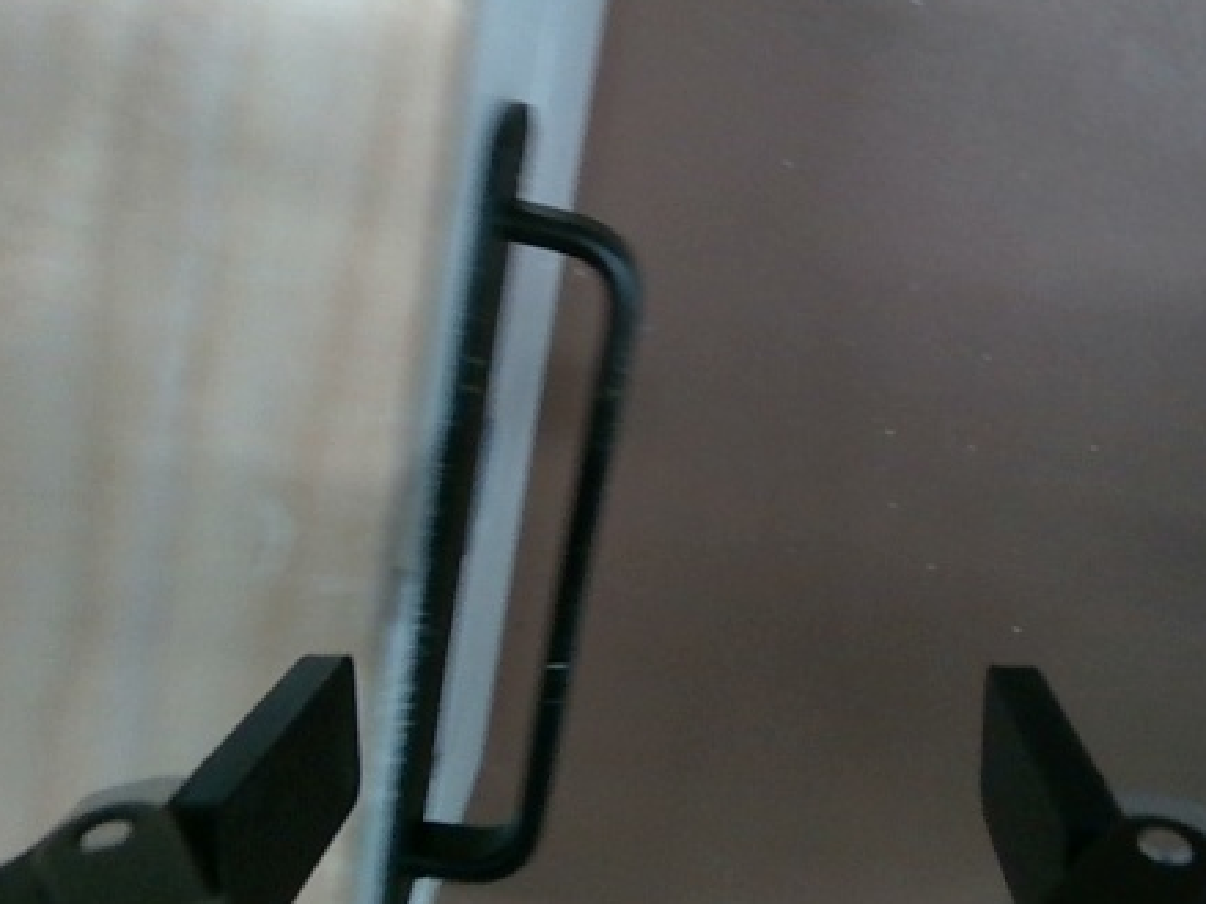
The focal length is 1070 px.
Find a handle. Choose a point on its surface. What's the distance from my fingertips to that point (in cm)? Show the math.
Where the fingertips would meet: at (672, 727), depth ~ 16.4 cm
Handle: at (451, 850), depth ~ 22.9 cm
Ahead = object depth - fingertip depth = 22.9 - 16.4 = 6.5 cm
Right of the fingertips ~ -5.2 cm
Down from the fingertips ~ 5.2 cm
Total distance = sqrt(ahead**2 + right**2 + down**2) = sqrt(6.5**2 + (-5.2)**2 + 5.2**2) = 9.8 cm
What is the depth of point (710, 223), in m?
0.380
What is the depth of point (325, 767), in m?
0.139
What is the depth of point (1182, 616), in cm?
42.1
